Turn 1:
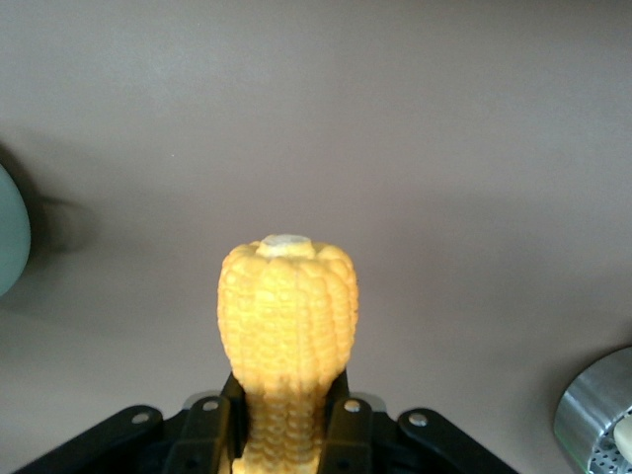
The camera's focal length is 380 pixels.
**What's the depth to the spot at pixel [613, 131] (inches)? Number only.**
16.4

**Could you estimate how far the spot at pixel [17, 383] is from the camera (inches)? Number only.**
22.7

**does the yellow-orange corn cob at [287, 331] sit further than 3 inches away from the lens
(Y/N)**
Y

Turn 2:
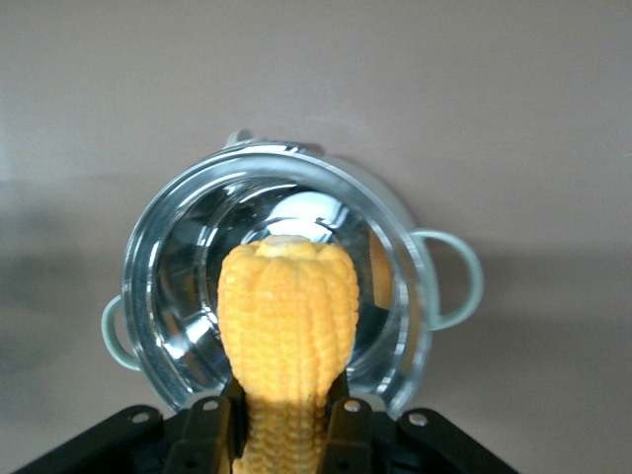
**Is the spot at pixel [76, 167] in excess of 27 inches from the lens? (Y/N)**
N

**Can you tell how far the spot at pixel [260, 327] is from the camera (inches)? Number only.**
4.7

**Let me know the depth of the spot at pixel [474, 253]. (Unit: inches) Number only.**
14.5

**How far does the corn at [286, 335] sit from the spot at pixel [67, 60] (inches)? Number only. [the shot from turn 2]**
18.9

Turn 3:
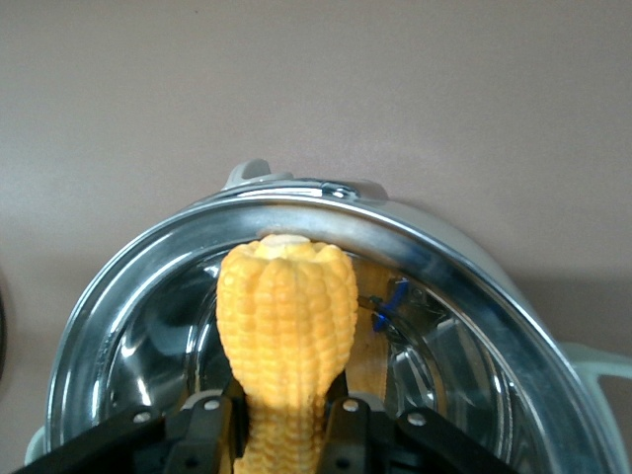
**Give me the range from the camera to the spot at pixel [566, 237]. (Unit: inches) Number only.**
9.1

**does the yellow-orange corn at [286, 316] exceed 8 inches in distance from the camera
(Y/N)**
N

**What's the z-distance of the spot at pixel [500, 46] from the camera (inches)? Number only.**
9.3

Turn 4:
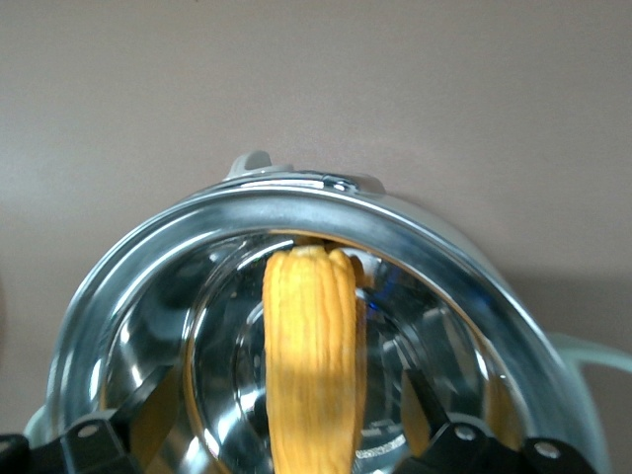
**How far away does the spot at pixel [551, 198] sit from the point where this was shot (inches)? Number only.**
9.5

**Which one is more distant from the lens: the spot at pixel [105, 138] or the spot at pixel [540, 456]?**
spot at pixel [105, 138]

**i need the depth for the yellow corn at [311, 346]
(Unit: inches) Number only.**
6.4

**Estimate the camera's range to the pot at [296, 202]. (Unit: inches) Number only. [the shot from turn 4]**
5.7

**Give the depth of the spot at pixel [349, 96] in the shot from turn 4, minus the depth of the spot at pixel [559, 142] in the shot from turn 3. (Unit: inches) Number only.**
1.7

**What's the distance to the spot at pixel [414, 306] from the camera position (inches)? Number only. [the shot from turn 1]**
19.5

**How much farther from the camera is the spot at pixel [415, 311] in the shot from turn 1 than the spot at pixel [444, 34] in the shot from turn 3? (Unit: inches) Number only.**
9.9

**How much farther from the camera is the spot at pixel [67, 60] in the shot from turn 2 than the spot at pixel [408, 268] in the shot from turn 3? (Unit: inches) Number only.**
11.8

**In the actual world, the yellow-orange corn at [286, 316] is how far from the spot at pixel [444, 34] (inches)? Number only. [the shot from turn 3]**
8.7

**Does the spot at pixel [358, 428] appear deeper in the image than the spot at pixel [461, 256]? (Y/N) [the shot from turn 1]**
N

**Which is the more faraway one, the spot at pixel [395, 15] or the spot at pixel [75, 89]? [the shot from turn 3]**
spot at pixel [75, 89]

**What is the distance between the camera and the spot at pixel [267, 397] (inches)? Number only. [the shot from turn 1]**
4.9

